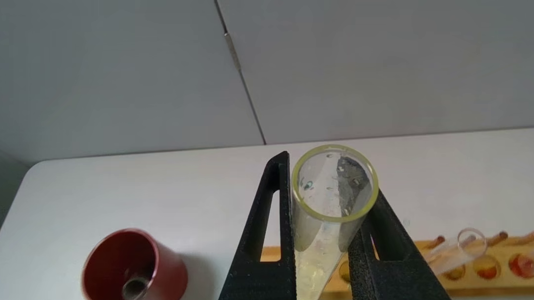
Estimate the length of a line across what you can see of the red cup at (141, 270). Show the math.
Physical size ≈ 10.7 cm
Endpoints: (83, 268), (186, 272)
Size in the image = √((186 − 83)² + (272 − 268)²) = 103 px
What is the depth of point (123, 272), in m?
0.375
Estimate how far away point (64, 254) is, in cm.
43.4
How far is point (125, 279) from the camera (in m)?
0.379
